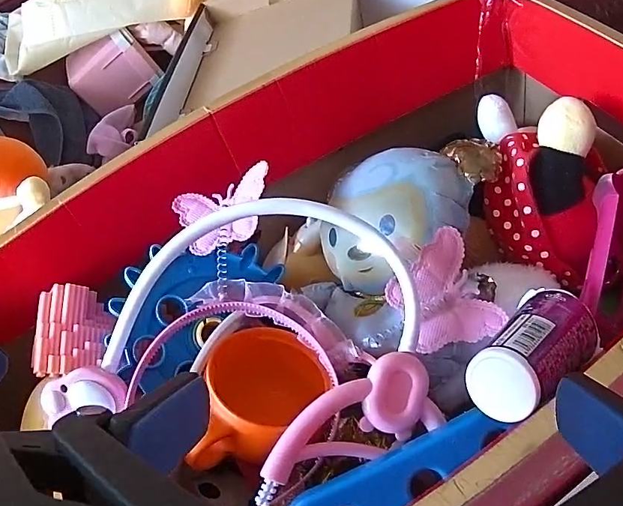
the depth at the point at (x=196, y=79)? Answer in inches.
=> Maybe 27.2 in.
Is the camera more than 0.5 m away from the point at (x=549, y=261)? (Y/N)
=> N.
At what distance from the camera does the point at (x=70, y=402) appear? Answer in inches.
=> The camera is 10.3 in from the point at (x=70, y=402).
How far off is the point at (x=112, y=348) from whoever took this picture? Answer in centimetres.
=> Maybe 27.0 cm.
